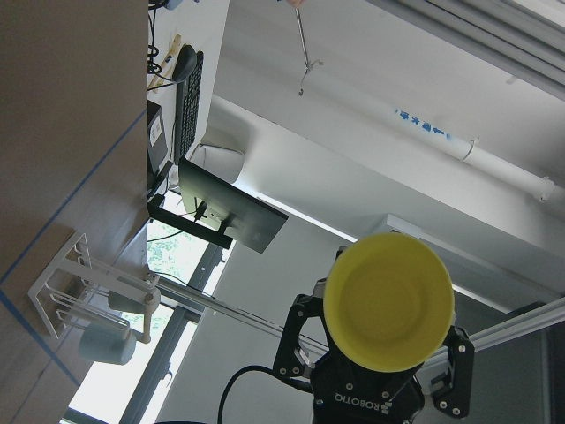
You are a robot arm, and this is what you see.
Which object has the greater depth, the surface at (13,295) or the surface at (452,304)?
surface at (13,295)
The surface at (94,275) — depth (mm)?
692
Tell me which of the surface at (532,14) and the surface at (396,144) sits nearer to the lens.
surface at (532,14)
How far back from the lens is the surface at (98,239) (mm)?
840
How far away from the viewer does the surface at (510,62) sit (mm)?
476
